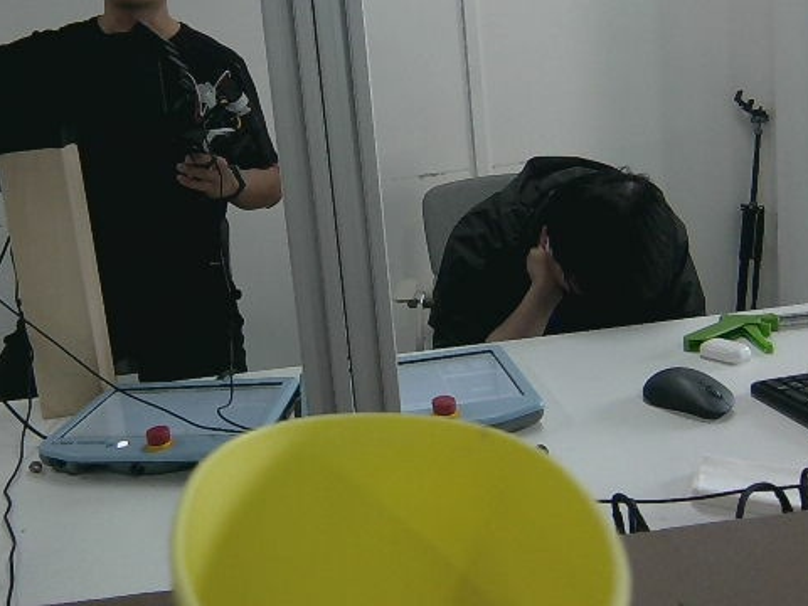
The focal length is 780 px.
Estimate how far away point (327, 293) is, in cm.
49.5
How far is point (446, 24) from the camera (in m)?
2.362
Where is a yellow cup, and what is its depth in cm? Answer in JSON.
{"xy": [371, 509], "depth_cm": 16.0}
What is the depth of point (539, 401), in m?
0.956
